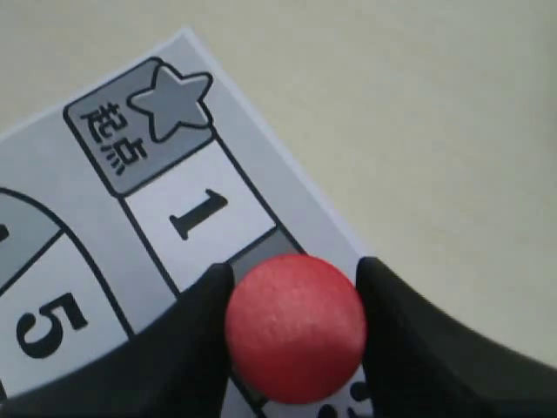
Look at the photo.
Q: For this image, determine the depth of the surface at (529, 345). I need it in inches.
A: 5.8 inches.
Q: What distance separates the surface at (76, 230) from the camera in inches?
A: 6.5 inches.
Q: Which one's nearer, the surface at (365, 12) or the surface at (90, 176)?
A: The surface at (90, 176).
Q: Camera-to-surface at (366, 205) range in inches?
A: 6.6 inches.
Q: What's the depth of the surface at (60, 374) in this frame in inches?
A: 5.8 inches.
